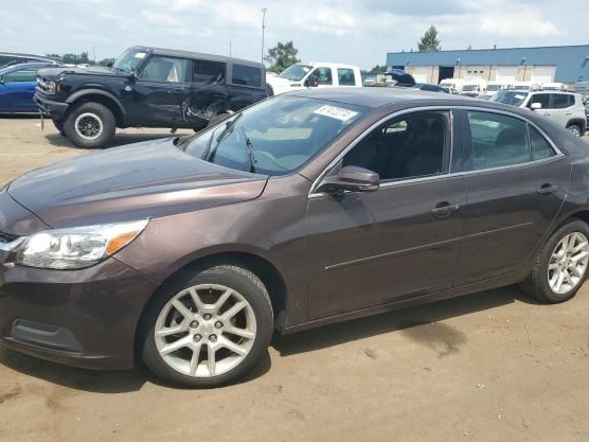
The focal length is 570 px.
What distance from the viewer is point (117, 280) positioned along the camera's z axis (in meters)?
2.73

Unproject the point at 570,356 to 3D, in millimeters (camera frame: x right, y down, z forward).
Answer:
(1821, 895, 3700)

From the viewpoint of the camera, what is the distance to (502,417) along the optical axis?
118 inches

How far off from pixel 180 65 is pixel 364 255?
943 cm

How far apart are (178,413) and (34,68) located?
14873 mm

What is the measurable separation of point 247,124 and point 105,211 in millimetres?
1566

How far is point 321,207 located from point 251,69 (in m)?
10.0

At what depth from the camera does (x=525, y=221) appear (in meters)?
4.06

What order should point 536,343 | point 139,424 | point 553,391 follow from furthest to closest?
point 536,343 → point 553,391 → point 139,424

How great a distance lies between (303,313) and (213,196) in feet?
2.85

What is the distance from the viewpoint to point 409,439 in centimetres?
277

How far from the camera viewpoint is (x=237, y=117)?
4.40 metres

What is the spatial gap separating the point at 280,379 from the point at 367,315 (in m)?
0.70

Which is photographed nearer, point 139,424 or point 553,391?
point 139,424

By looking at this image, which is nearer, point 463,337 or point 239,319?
point 239,319

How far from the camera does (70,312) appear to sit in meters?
2.74

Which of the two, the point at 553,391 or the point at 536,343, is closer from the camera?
the point at 553,391

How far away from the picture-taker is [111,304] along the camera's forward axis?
2.76 metres

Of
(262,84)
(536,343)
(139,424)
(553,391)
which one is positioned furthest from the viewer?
(262,84)

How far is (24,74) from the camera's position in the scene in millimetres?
15356

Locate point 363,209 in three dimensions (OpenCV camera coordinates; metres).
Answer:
(0.41, -0.07, 3.35)

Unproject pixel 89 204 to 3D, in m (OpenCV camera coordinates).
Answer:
(-1.05, -0.09, 2.92)

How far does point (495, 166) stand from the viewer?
3959 millimetres
